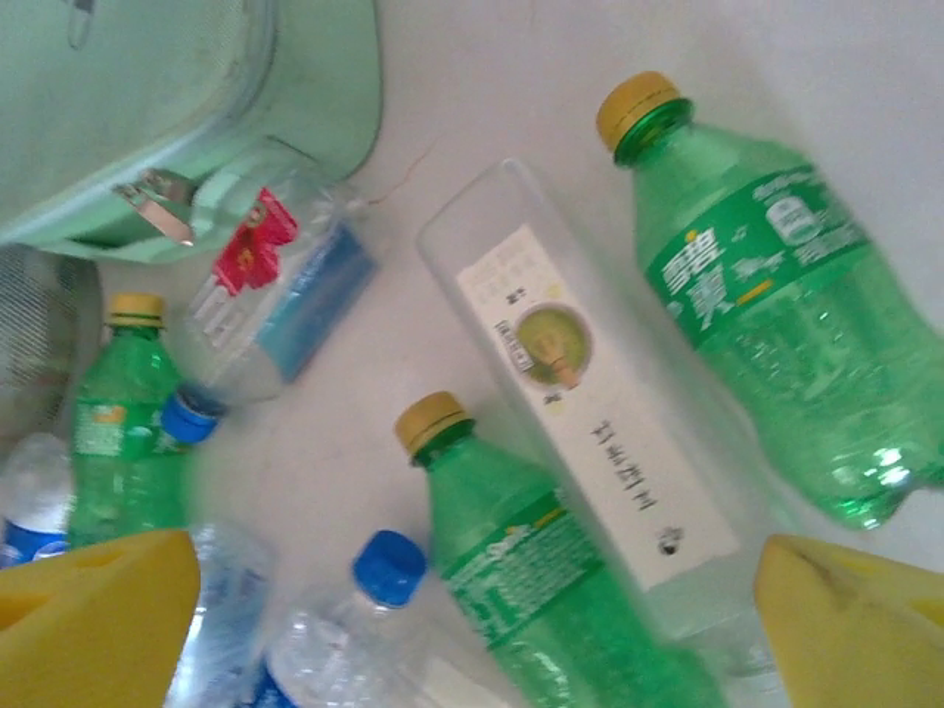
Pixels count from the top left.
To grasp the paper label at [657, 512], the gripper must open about 3.4 centimetres.
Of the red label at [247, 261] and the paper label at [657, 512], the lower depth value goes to the paper label.
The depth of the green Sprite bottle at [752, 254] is 16.4 centimetres.
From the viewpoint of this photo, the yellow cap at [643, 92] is 19.9 centimetres away.
